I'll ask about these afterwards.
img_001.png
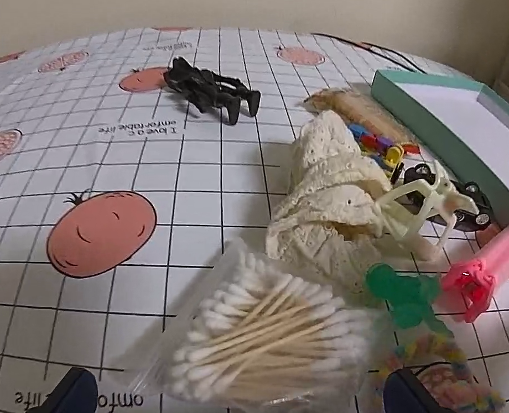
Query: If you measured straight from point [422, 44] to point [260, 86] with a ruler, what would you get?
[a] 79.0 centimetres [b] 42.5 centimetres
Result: [b] 42.5 centimetres
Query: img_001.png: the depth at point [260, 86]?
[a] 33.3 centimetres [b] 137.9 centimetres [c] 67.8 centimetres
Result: [a] 33.3 centimetres
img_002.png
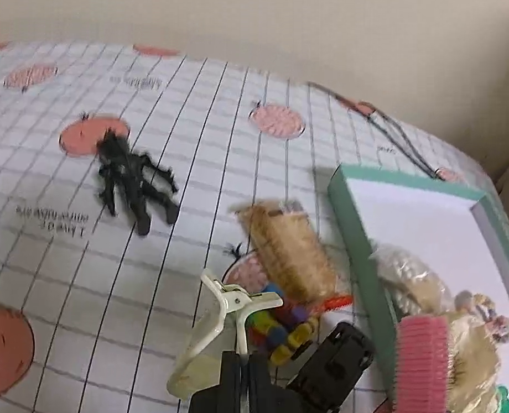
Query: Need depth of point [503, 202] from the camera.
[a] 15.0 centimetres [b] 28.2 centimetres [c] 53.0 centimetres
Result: [c] 53.0 centimetres
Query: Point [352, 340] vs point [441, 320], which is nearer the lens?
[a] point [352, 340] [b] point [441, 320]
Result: [b] point [441, 320]
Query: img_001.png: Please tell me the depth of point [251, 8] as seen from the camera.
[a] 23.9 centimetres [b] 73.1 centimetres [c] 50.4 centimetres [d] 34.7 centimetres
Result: [c] 50.4 centimetres
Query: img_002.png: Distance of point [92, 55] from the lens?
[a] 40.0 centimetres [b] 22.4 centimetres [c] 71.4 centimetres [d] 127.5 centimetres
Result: [a] 40.0 centimetres
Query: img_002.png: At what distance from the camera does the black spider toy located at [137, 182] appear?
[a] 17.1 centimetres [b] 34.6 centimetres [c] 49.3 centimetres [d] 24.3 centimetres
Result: [d] 24.3 centimetres
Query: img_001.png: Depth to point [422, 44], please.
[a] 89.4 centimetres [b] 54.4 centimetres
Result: [b] 54.4 centimetres
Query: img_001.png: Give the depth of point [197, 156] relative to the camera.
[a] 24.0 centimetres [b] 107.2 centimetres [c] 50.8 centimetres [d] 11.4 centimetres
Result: [a] 24.0 centimetres
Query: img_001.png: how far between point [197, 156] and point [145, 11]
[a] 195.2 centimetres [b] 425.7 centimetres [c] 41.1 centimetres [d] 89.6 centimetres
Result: [c] 41.1 centimetres
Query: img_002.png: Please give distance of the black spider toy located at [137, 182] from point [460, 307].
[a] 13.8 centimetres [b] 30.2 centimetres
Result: [b] 30.2 centimetres
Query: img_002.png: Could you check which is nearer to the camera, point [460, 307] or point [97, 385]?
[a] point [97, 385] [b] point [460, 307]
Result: [a] point [97, 385]
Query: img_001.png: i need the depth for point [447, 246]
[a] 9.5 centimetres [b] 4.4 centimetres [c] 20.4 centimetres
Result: [c] 20.4 centimetres
